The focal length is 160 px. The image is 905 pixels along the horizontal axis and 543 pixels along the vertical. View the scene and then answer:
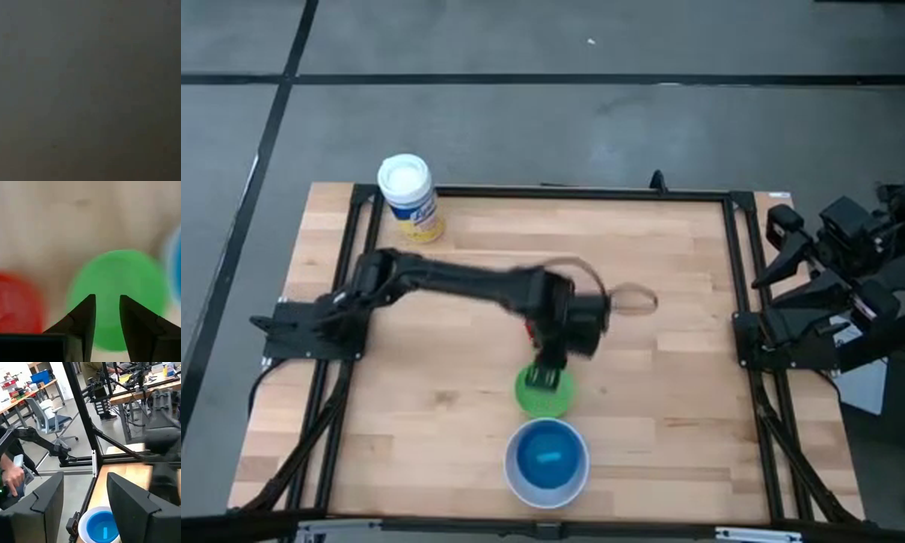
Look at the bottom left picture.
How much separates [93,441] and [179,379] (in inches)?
58.05

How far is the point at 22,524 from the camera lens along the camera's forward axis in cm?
4.1

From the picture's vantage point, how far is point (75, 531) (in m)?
0.62

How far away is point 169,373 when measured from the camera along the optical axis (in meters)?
1.95

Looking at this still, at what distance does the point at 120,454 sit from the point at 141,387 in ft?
4.17

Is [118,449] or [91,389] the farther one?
[91,389]

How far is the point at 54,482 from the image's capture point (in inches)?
3.38

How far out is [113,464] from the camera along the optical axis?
0.93 meters

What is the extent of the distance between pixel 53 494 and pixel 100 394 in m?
2.21

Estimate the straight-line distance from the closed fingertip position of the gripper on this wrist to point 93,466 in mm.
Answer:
788

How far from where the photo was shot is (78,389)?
73.9cm

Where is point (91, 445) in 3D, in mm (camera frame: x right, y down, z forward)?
(1, -40, 901)

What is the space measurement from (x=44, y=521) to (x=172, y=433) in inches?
13.52

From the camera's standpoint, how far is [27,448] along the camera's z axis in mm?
3730

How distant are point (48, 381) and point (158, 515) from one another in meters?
5.53

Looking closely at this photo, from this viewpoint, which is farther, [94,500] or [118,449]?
[118,449]

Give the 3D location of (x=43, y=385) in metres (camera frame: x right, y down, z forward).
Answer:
(-1.446, -2.058, 4.833)

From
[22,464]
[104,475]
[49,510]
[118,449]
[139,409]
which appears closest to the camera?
[49,510]

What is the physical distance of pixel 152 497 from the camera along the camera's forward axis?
0.07 m

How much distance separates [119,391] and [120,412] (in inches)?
11.17

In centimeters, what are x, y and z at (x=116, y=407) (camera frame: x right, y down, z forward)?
(31.2, -55.3, 202.1)

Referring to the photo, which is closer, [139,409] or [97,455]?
[97,455]

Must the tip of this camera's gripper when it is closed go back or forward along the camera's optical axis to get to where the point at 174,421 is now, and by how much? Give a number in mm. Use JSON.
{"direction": "forward", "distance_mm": 259}

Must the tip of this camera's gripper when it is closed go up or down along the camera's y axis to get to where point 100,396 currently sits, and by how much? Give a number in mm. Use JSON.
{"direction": "up", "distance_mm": 744}

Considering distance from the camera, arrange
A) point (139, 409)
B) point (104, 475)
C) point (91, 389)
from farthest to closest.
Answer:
point (139, 409) → point (91, 389) → point (104, 475)

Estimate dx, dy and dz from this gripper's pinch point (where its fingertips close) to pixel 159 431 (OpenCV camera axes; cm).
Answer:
(14.3, -6.1, 24.4)

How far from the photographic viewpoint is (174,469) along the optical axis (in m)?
0.32
